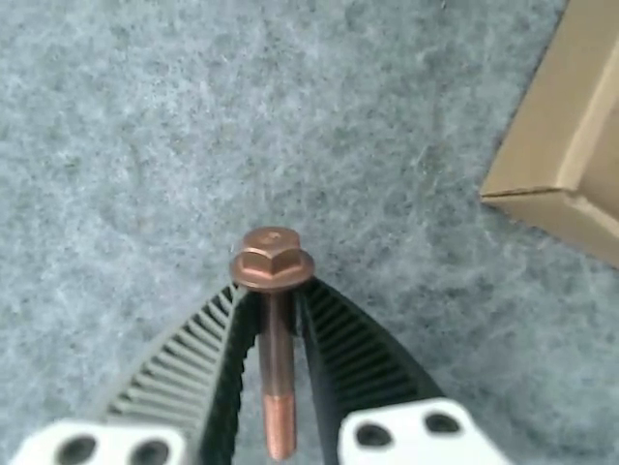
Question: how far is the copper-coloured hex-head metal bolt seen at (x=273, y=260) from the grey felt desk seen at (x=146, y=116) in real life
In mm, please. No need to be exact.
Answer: Approx. 63 millimeters.

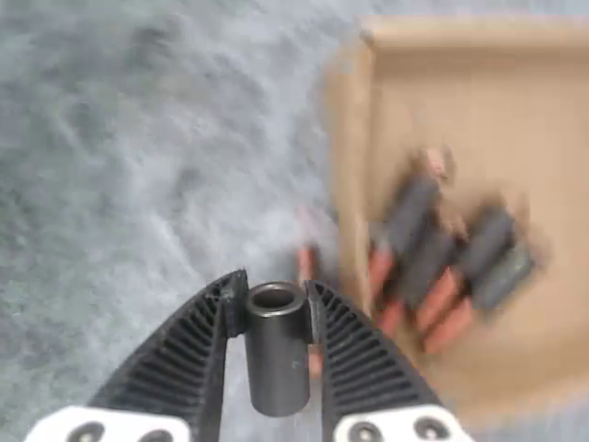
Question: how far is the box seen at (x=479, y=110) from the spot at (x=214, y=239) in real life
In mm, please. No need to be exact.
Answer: Approx. 140 millimeters.

